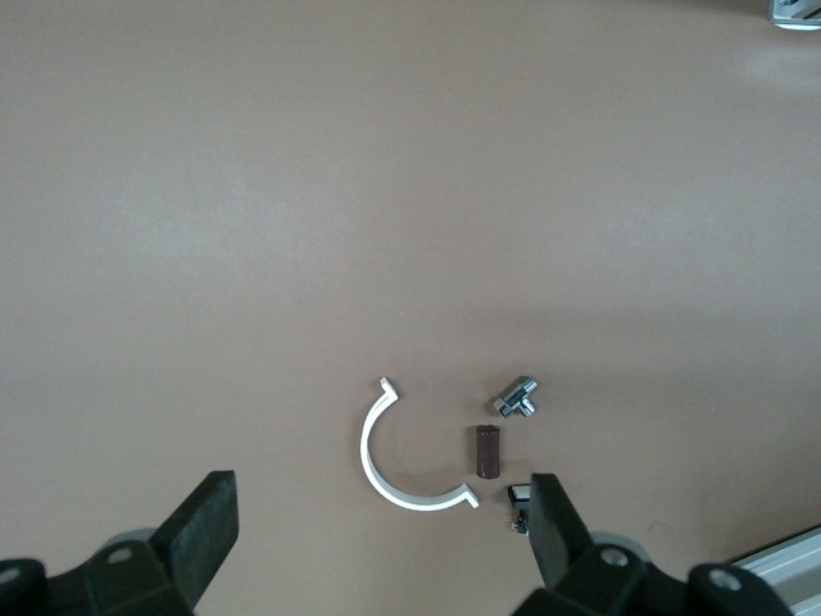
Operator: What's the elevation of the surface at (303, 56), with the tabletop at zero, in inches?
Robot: 0.0 inches
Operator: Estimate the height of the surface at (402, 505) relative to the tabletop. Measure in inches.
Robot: 0.7 inches
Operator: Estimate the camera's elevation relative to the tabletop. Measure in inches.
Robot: 24.1 inches
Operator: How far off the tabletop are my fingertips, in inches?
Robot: 17.9 inches
